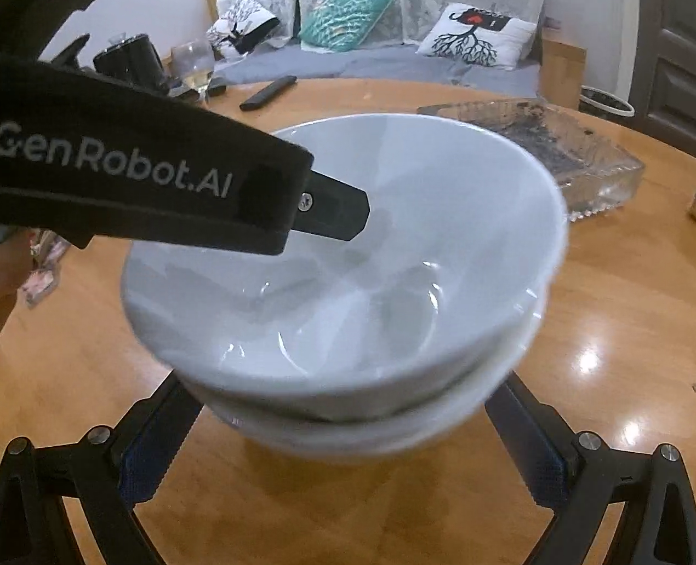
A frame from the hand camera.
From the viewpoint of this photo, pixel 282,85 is 19.6 inches away.
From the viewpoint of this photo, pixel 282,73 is 41.3 inches away.
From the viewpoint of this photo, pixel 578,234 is 7.9 inches away.
